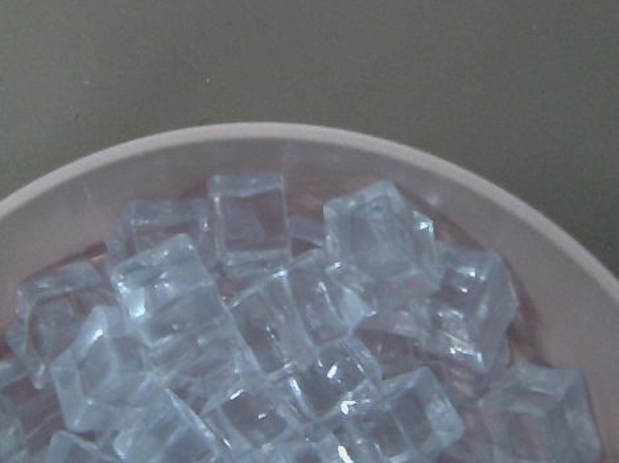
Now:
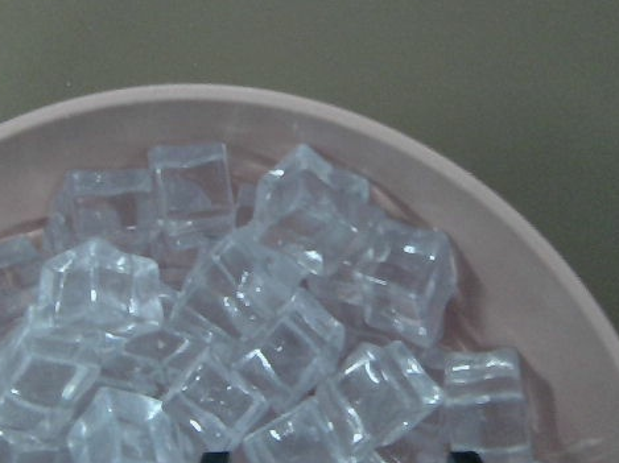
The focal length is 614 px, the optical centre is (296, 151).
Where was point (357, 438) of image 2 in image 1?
out of view
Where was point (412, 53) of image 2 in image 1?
[547, 103]
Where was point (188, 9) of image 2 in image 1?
[332, 26]
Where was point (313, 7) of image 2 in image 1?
[455, 42]
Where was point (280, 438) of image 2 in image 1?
out of view
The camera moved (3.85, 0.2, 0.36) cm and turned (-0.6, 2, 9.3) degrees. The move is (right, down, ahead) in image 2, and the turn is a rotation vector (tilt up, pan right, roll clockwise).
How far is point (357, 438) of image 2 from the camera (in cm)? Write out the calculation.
Same point in image 1: out of view, so can't triangulate
Depth: about 15.9 cm
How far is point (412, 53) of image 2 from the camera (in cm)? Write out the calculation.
Same point in image 1: (547, 103)
Lens distortion: small
Corrected for the turn = (547, 103) rotated by (0.6, -2, -9.3) degrees = (511, 59)
Parallax in x = 511 - 412 = 99 px
Pixels from centre = 511 - 296 = 215 px
Depth = (focal length * move right - pixels from centre * move ahead) / parallax = (614 * 3.85 - 215 * 0.36) / 99 = (2363.9 - 77.4) / 99 = 2286.5 / 99 = 23.1 cm
